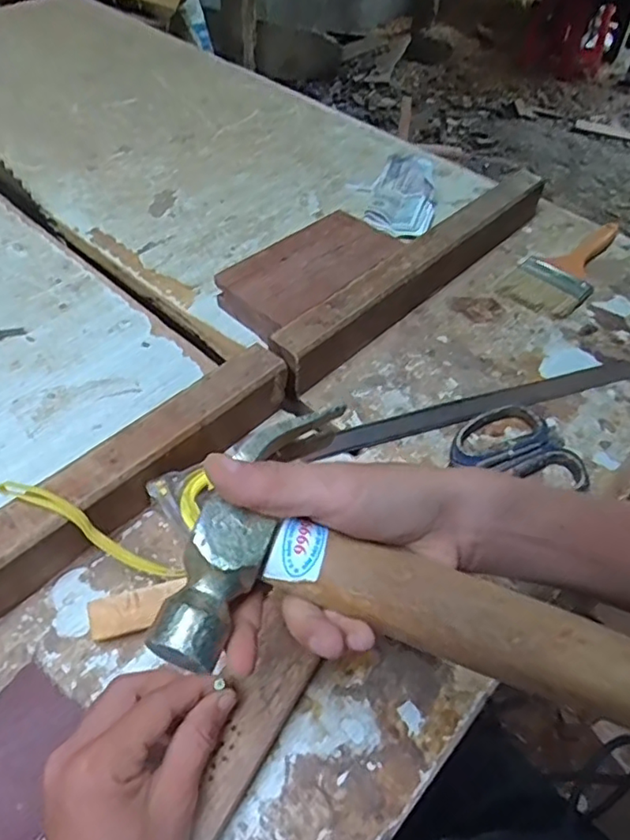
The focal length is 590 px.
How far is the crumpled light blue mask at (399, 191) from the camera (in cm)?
64.2
